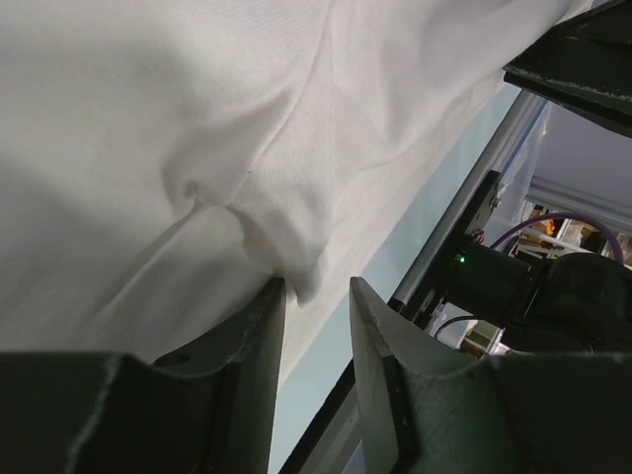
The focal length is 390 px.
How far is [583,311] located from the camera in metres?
0.27

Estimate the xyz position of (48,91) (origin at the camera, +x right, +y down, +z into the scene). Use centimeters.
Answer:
(-4.3, -2.4, 6.1)

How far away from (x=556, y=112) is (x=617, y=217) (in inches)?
8.04

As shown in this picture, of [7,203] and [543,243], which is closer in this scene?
[7,203]

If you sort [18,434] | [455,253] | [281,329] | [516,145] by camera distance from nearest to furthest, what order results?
[18,434] < [281,329] < [455,253] < [516,145]

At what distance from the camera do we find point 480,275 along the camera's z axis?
13.02 inches

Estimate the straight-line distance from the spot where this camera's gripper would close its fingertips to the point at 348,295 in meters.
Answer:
0.06

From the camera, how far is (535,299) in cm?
30.2

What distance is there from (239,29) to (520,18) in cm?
13.9

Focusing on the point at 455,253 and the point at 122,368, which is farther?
the point at 455,253

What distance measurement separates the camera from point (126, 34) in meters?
0.06

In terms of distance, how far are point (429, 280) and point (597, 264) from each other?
12.6cm

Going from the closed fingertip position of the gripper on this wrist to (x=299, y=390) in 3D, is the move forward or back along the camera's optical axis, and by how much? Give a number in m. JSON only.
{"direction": "forward", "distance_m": 0.068}

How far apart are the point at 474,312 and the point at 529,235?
386.5cm

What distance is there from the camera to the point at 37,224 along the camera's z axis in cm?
6.8

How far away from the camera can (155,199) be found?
0.09 meters

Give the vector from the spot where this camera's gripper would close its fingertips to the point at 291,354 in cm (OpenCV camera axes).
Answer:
(-1.1, 3.3, 2.4)

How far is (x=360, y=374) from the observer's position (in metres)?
0.10

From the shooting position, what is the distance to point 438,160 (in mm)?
224

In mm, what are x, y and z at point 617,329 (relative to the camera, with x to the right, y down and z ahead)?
(204, 61, 261)

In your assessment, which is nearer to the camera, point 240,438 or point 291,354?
point 240,438

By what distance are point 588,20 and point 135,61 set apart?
0.20 m

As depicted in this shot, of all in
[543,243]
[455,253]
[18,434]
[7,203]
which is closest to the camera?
[18,434]

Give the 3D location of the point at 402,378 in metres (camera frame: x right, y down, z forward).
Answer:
(0.011, 0.018, 0.050)

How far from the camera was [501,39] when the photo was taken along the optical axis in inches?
6.08

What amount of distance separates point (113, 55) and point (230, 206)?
4.3cm

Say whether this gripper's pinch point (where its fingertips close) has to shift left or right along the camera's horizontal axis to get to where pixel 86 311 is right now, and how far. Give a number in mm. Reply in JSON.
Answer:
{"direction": "left", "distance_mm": 49}
